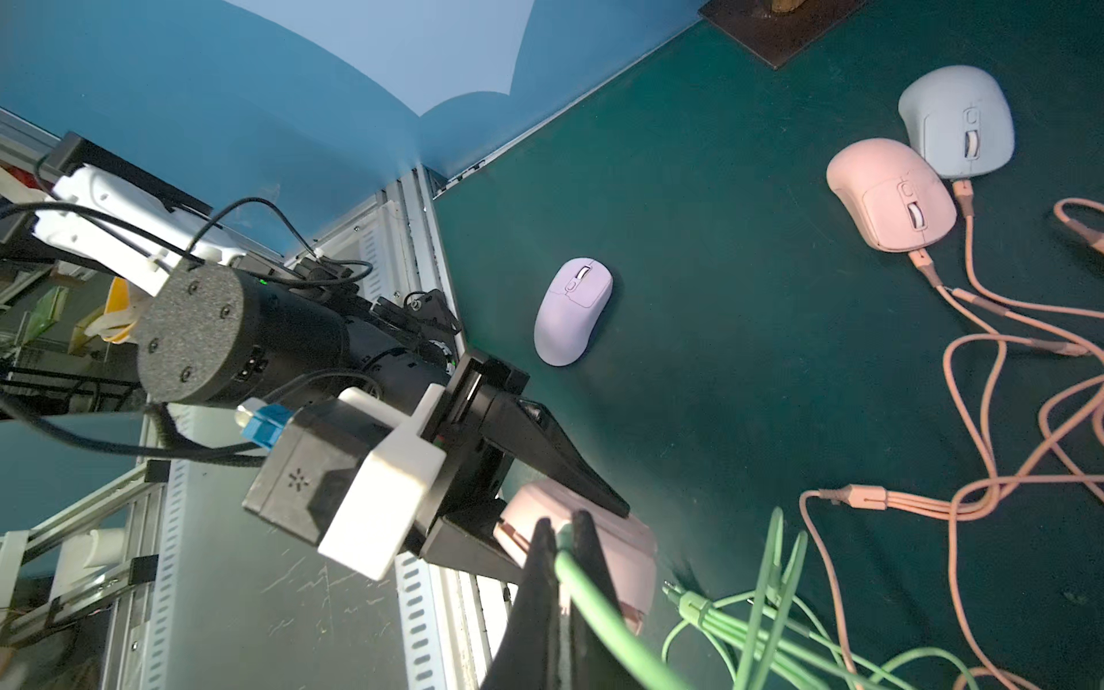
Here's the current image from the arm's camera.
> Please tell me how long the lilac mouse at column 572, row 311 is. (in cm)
In the real world, the longest dimension of the lilac mouse at column 572, row 311 is about 11.2cm.
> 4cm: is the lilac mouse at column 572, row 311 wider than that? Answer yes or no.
Yes
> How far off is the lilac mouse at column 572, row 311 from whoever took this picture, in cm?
In camera coordinates, the lilac mouse at column 572, row 311 has a depth of 38.7cm.
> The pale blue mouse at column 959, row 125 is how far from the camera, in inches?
The z-distance from the camera to the pale blue mouse at column 959, row 125 is 12.6in.
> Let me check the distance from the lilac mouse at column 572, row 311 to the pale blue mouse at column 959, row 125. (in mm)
The lilac mouse at column 572, row 311 and the pale blue mouse at column 959, row 125 are 355mm apart.
